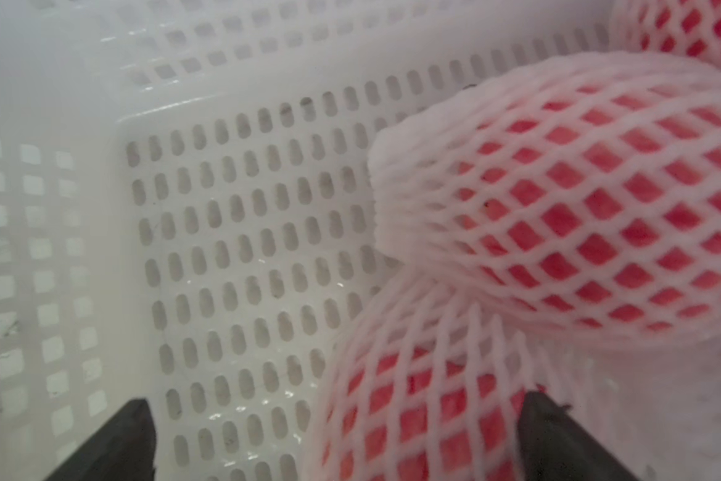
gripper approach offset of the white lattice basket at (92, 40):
8 cm
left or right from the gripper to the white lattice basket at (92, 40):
left
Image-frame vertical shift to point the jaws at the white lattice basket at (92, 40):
up
